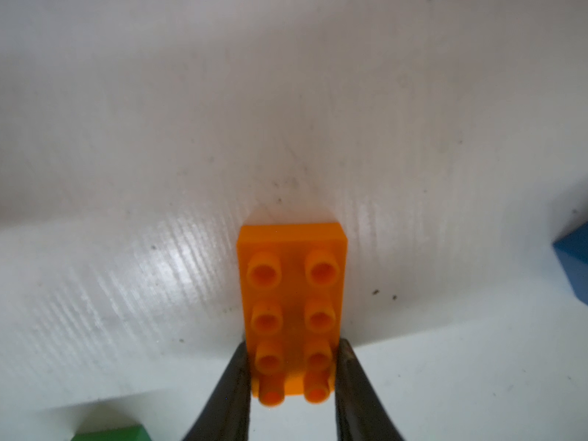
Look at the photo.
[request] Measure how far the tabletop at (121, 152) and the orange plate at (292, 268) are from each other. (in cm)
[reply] Straight-line distance, the tabletop at (121, 152) to the orange plate at (292, 268): 5.8 cm.
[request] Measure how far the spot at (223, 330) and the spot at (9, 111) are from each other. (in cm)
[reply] Straight-line distance, the spot at (223, 330) to the spot at (9, 111): 8.7 cm.
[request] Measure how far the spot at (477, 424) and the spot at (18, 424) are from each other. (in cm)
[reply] Straight-line distance, the spot at (477, 424) to the spot at (18, 424): 21.6 cm.
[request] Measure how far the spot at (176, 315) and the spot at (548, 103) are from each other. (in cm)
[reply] Straight-line distance, the spot at (176, 315) to the spot at (548, 103): 13.6 cm.
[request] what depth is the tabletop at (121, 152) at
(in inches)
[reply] The distance between the lens and the tabletop at (121, 152) is 2.6 in.
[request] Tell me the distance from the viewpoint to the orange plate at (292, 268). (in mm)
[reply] The orange plate at (292, 268) lies at roughly 76 mm from the camera.
